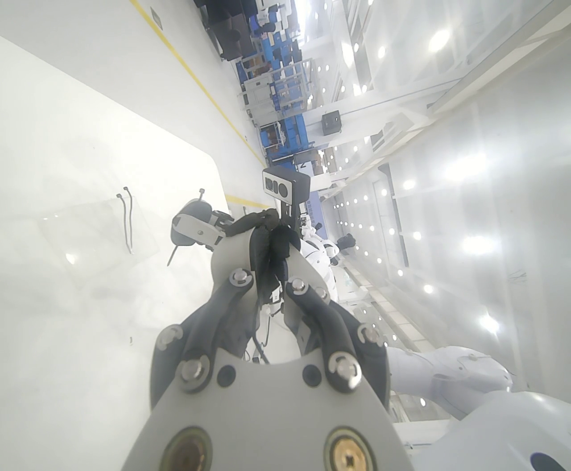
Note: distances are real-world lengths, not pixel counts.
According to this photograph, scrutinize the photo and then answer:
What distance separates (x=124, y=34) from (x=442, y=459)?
2.492m

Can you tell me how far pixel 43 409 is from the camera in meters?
0.189

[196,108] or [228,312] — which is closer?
[228,312]

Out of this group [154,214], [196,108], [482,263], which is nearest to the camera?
[154,214]

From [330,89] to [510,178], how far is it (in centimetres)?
452.9

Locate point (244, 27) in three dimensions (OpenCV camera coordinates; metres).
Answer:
(-0.513, -3.486, 3.364)

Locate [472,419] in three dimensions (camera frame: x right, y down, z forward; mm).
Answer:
(309, 290, 310)

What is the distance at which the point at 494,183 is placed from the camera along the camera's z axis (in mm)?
3494

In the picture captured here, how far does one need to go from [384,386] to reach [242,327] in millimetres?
55

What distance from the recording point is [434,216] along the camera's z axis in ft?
15.267

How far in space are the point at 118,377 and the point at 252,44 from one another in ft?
16.344

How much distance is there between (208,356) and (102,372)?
29.2 cm

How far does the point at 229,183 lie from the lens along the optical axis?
110.81 inches

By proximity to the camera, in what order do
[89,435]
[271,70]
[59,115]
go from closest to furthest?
1. [89,435]
2. [59,115]
3. [271,70]

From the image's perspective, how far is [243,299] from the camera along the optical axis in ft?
0.282

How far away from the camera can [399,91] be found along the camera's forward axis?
4.407 meters

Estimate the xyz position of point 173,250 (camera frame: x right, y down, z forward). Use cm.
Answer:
(-21.2, 3.4, 41.5)

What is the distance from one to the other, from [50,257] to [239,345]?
271 mm

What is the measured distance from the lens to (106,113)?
33.5 centimetres

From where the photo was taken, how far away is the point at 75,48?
105.6cm

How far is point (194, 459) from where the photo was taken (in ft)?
0.147

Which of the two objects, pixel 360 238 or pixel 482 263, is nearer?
pixel 482 263

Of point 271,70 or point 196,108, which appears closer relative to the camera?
point 196,108
